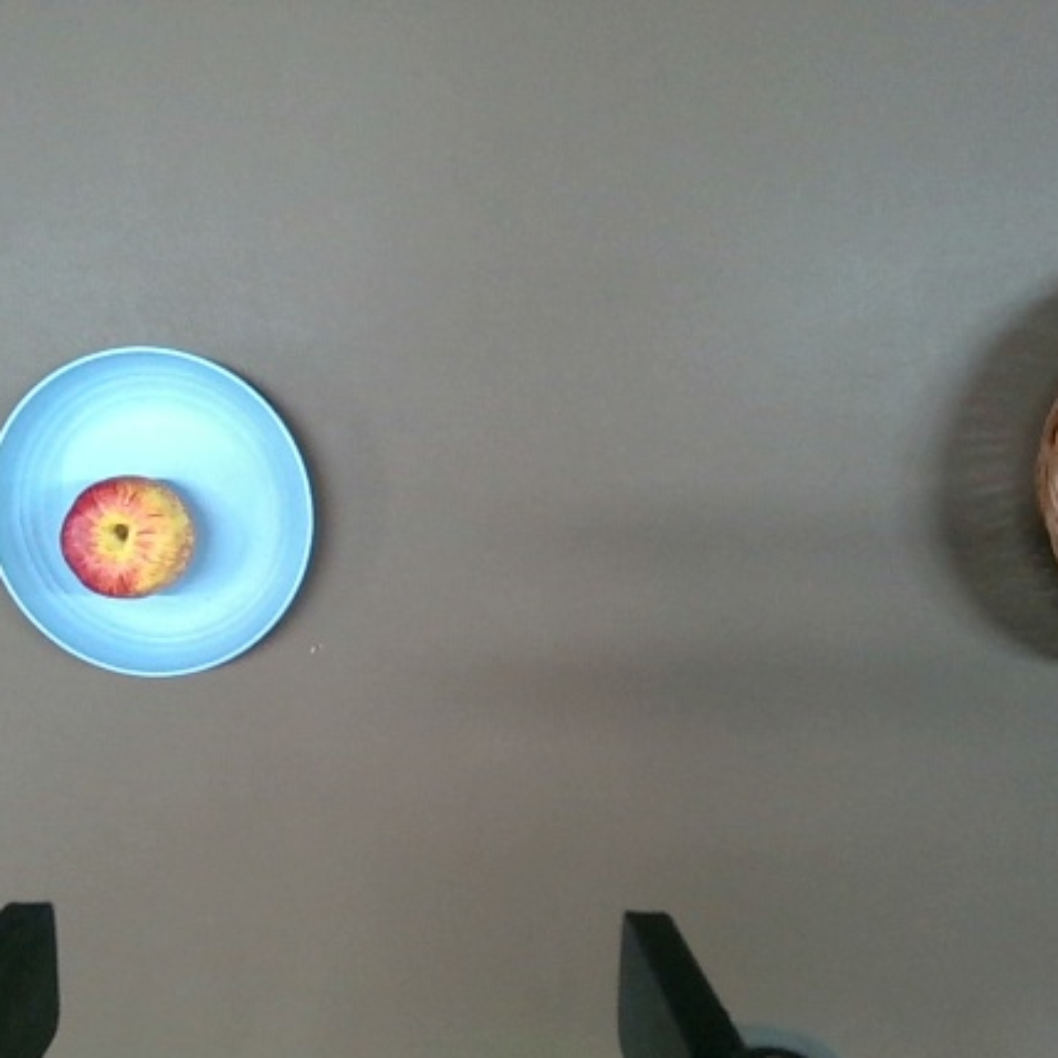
Prompt: From a fixed spot the same distance from both, which of the apple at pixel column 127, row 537 or the blue plate at pixel column 142, row 409 would need more zoom to fill the frame?
Response: the apple

Prompt: Panning which way, right or left, would bring the blue plate at pixel column 142, row 409 through the centre of the view before it exits?
Response: left

Prompt: If only a small saucer is free to put one down on, which would fit on it less easily, the blue plate at pixel column 142, row 409 or the apple?
Response: the blue plate

